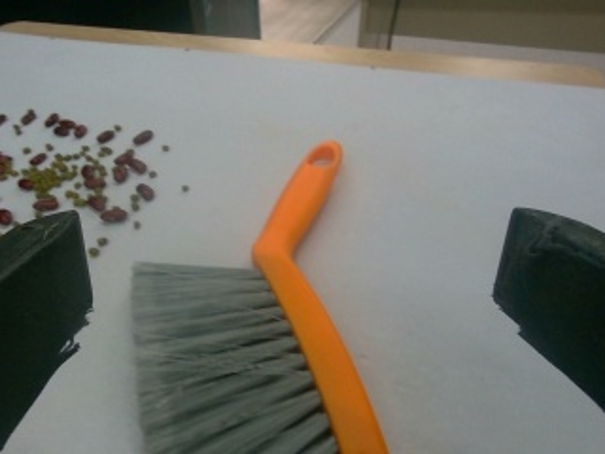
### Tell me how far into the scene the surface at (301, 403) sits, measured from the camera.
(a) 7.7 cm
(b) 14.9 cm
b

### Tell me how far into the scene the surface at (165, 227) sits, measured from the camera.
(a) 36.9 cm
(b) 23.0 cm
b

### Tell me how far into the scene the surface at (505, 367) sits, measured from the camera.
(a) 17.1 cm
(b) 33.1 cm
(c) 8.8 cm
a

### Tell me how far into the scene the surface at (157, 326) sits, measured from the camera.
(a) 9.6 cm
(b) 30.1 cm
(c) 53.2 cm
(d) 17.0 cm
d

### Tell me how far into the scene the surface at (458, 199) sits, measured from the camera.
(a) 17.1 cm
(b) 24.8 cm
b

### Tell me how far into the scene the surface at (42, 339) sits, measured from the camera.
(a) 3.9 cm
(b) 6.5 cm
b

